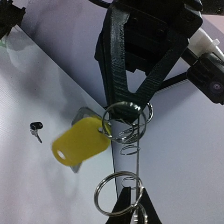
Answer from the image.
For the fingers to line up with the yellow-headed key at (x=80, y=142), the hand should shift 3.2 centimeters left.
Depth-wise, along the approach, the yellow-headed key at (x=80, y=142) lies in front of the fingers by 1.1 centimeters.
